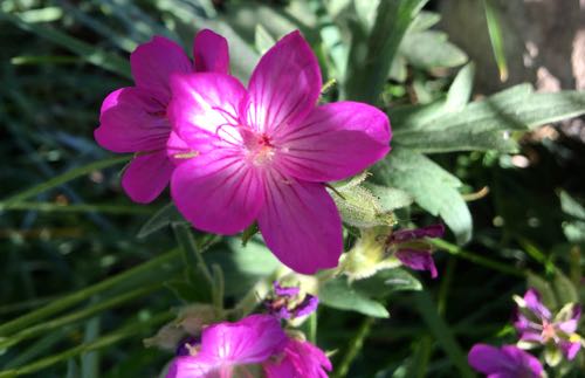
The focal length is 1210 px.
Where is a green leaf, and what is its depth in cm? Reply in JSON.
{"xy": [427, 189], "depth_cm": 18.1}
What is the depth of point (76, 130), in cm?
24.8
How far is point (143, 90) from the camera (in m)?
0.155
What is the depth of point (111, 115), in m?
0.153
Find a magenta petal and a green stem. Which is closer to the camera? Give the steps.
Magenta petal: pixel (334, 142), depth ≈ 14.7 cm
Green stem: pixel (477, 258), depth ≈ 19.8 cm
Depths: 14.7 < 19.8
Closer: magenta petal
